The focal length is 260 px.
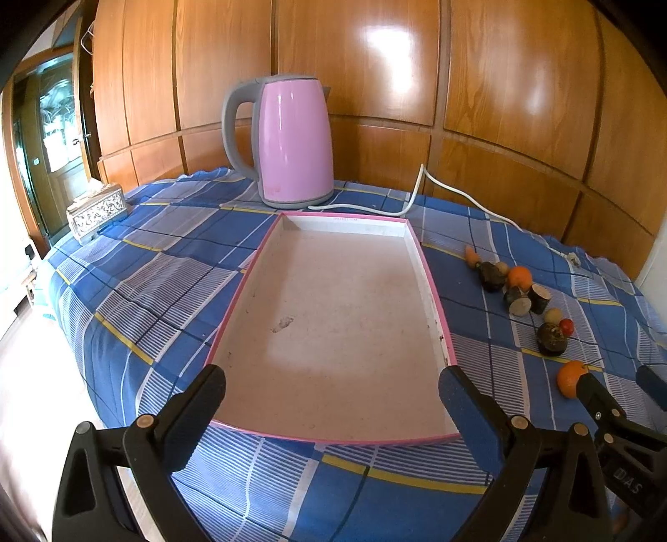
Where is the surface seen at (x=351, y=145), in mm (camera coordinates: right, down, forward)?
(44, -315, 497)

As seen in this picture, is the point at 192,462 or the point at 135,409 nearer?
the point at 192,462

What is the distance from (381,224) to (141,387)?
347mm

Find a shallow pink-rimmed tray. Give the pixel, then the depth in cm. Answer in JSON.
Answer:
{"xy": [434, 292], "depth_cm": 23.0}

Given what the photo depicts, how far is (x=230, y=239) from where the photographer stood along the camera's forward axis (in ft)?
1.16

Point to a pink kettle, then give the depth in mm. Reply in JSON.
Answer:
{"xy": [294, 142], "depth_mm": 355}

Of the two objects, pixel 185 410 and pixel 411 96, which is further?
pixel 411 96

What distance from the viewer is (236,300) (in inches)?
8.63

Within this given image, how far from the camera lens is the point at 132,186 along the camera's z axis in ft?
2.66

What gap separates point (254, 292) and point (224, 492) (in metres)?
0.19

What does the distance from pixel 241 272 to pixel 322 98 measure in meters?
0.31

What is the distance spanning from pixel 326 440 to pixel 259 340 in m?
0.11

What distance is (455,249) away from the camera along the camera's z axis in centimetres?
34.8

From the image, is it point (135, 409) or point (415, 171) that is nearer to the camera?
point (135, 409)

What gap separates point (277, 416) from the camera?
0.17 metres

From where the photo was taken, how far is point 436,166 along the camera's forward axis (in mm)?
462

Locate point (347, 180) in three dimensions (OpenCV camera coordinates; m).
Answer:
(0.037, -0.251, 0.552)

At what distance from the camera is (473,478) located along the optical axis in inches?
4.91

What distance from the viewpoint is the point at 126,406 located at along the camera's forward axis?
174 millimetres

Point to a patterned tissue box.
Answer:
[97, 212]
